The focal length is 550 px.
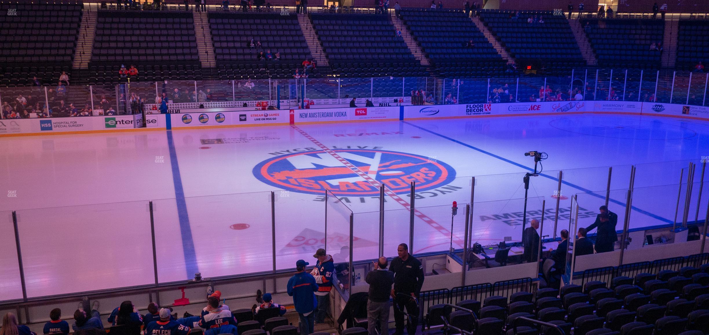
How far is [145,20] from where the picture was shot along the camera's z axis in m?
32.6

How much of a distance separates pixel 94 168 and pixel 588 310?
15.5 metres

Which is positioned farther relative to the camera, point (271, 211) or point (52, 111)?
point (52, 111)

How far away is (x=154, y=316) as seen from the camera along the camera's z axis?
6.91 meters

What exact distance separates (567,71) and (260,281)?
32055 mm

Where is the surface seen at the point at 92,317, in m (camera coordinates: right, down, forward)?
(-3.38, 1.94, 7.07)

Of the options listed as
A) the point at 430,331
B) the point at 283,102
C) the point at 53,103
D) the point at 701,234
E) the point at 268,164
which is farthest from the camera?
the point at 283,102

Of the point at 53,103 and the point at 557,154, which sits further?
the point at 53,103

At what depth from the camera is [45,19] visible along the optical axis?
30.7 m

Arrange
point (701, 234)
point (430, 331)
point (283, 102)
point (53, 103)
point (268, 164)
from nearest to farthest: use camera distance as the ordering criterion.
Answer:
point (430, 331) < point (701, 234) < point (268, 164) < point (53, 103) < point (283, 102)

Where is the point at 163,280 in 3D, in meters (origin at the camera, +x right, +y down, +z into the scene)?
(-3.07, 1.82, 8.81)

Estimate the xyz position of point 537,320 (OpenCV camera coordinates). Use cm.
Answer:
(215, 179, 640)

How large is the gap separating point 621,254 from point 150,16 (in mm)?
30927

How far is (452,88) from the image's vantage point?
99.7 ft

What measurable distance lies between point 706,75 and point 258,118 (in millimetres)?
23616

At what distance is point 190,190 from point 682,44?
35801 mm

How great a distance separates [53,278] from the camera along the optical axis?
818 cm

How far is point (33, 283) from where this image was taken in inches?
310

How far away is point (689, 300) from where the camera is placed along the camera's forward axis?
727 cm

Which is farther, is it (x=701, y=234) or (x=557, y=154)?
(x=557, y=154)

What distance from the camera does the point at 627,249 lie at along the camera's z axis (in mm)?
9922

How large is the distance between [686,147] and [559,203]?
50.2 feet

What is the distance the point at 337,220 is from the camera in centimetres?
831
